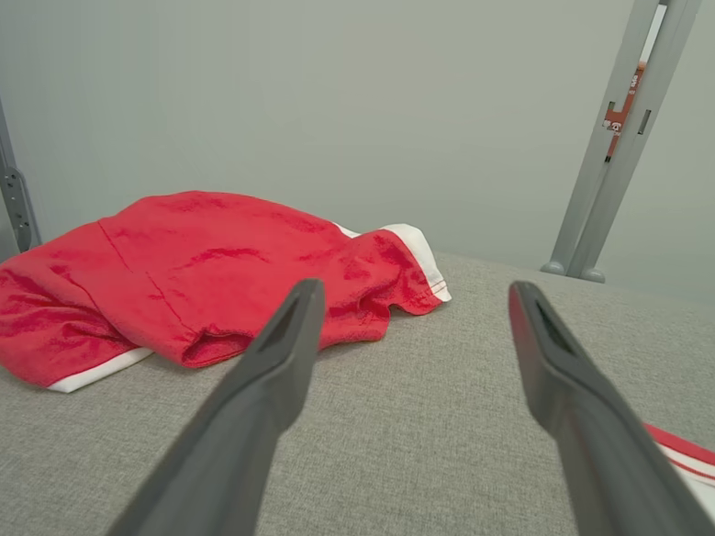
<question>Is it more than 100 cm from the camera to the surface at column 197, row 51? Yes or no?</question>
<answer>no</answer>
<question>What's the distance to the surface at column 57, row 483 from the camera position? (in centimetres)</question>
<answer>~21.2 cm</answer>
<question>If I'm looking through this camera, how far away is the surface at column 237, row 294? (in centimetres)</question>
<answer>~31.1 cm</answer>
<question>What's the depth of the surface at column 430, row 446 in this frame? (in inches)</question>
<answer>~9.1 in</answer>
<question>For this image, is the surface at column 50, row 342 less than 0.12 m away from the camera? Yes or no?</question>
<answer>no</answer>
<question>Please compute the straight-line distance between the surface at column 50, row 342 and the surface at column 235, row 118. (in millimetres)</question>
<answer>~547 mm</answer>
